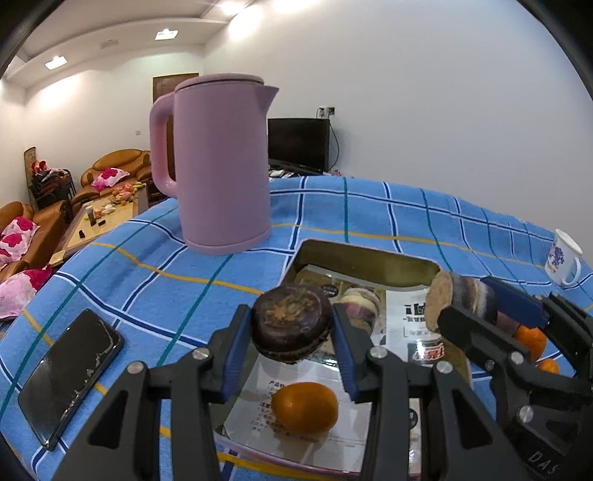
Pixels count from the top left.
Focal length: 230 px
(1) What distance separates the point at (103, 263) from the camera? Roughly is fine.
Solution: I'd say 0.2 m.
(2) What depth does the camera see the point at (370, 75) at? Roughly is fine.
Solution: It's 1.2 m away.
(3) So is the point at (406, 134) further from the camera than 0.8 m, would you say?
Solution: Yes
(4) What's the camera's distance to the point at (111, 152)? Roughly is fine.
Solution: It's 2.5 m away.
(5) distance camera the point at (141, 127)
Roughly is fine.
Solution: That's 2.9 m.
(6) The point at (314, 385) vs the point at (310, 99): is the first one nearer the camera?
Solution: Yes
